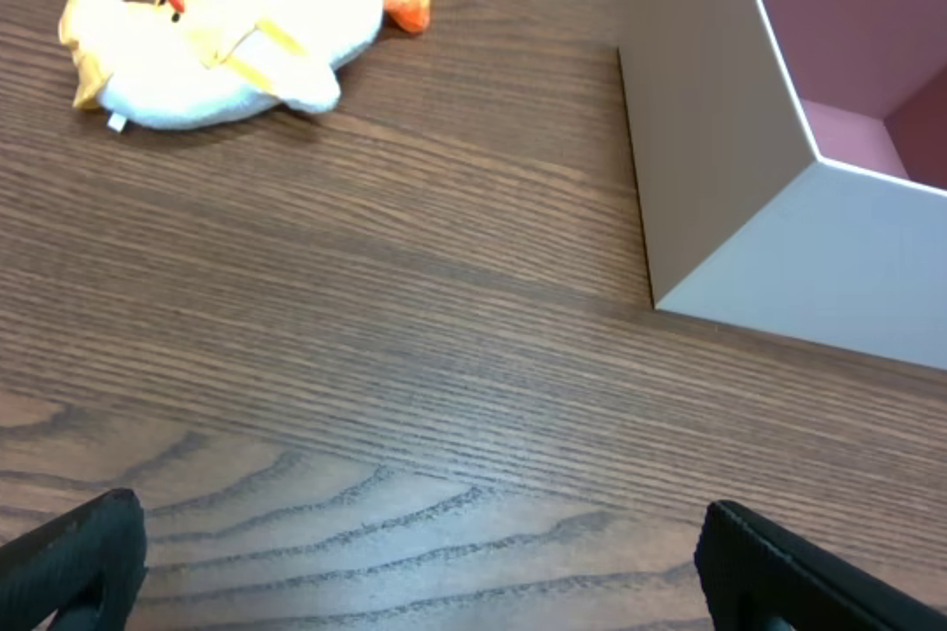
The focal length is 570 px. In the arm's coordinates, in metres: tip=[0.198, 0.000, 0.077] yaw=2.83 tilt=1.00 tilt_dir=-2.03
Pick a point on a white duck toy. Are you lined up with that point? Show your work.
White duck toy: at (186, 62)
Going straight down, the gripper lands at: (354, 574)
Offset right in the image ≈ -0.080 m
Offset up in the image ≈ 0.171 m
Image right, in the arm's axes = (cos(yaw), sin(yaw)) = (cos(2.83), sin(2.83)) = (-0.952, 0.307)
Image up, in the arm's axes = (-sin(yaw), cos(yaw)) = (-0.307, -0.952)
Move = offset right × image right + offset up × image up = -0.080 × (-0.952, 0.307) + 0.171 × (-0.307, -0.952) = (0.024, -0.187) m
New position = tip + move = (0.198, 0.000) + (0.024, -0.187) = (0.222, -0.187) m
Length of the move = √(0.024² + (-0.187)²) = 0.189 m
Lined up (within 0.02 m)? 0.189 ≥ 0.02, so no
